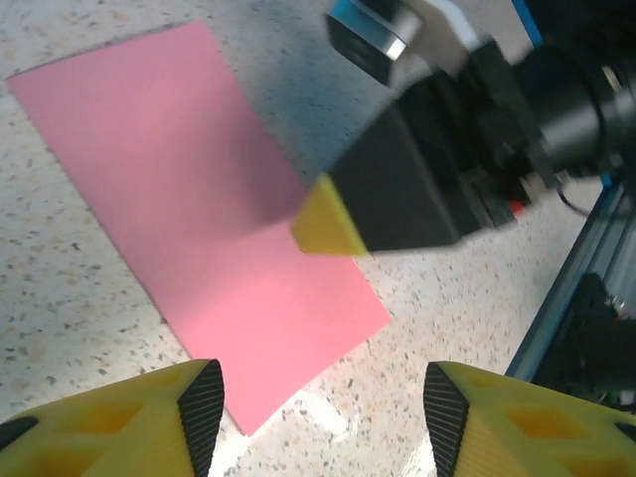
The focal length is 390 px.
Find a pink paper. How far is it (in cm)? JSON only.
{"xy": [146, 118], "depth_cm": 19.1}
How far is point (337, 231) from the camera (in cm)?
15.1
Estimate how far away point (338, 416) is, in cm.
21.3
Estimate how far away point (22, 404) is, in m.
0.141
